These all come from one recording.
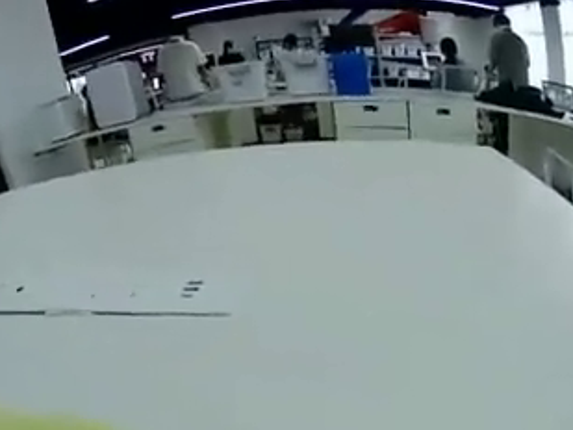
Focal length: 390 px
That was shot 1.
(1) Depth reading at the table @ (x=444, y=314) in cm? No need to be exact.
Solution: about 26 cm
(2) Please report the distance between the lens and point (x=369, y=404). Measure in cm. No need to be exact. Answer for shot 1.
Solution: about 19 cm
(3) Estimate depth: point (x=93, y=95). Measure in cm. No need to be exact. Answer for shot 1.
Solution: about 213 cm
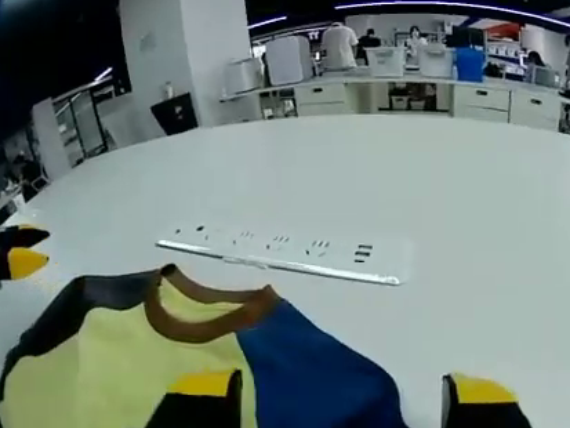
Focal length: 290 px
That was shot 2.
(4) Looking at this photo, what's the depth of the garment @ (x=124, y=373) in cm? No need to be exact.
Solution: about 18 cm
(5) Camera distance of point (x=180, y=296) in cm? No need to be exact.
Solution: about 25 cm
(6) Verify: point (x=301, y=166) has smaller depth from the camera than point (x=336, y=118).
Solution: yes
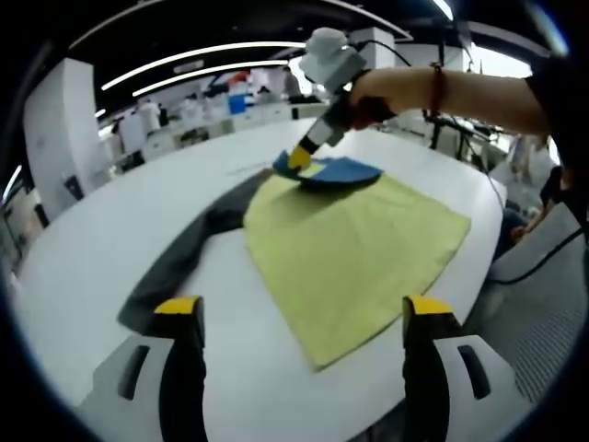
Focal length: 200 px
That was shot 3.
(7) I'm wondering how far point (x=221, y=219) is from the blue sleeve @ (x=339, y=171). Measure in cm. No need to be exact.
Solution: about 29 cm
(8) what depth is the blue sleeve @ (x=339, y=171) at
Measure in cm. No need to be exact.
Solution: about 46 cm
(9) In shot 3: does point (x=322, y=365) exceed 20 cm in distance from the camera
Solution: no
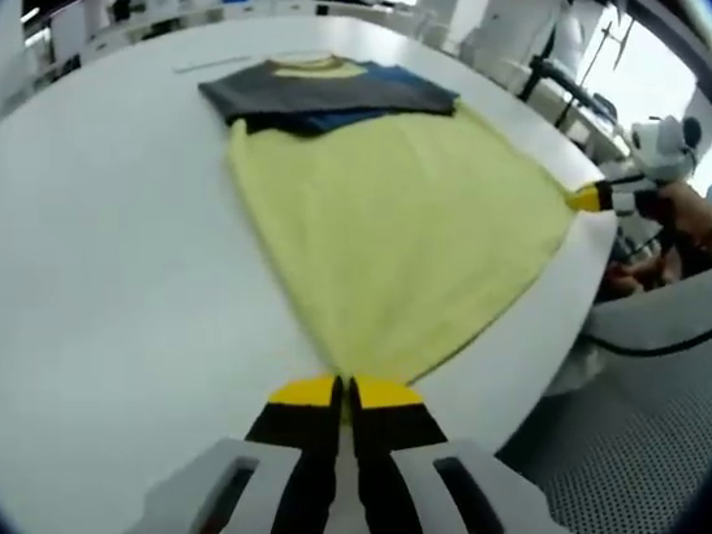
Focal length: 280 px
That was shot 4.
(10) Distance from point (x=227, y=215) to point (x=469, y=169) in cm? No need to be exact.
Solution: about 22 cm
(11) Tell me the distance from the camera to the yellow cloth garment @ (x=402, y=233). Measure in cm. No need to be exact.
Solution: about 18 cm
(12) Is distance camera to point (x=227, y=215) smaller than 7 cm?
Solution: no
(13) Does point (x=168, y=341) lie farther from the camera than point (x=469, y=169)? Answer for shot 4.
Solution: no
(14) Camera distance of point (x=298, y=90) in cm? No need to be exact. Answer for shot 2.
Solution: about 208 cm
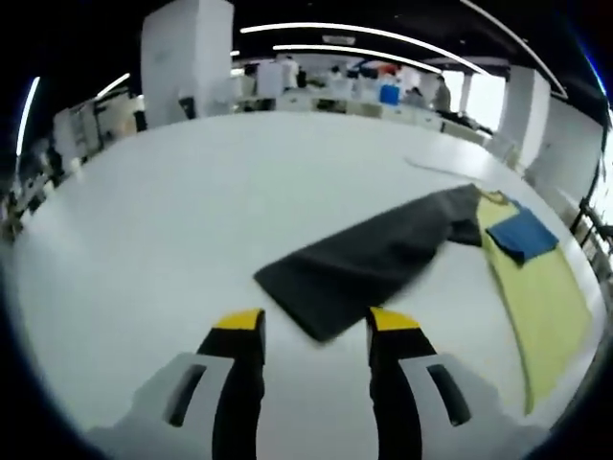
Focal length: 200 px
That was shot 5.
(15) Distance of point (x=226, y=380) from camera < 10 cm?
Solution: yes
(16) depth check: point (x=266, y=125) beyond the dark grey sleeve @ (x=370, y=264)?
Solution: yes
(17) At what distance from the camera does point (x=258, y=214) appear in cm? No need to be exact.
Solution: about 24 cm
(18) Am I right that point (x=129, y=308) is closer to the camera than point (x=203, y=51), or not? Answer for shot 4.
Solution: yes
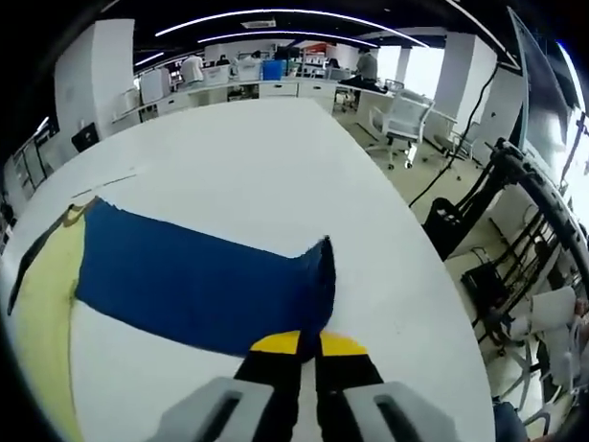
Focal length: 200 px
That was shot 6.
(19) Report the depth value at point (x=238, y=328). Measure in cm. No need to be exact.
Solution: about 13 cm
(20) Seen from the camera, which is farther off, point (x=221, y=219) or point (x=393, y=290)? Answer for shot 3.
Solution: point (x=221, y=219)
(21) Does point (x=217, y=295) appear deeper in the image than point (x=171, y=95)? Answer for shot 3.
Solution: no
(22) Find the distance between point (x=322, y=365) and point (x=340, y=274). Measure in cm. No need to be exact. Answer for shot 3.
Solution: about 11 cm
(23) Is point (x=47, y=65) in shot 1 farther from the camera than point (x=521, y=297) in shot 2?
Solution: yes
